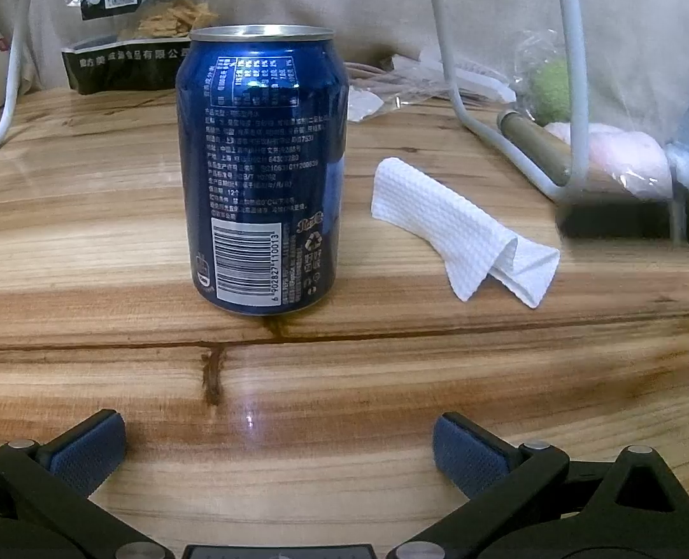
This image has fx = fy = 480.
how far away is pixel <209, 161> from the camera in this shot Estimated at 15.2cm.
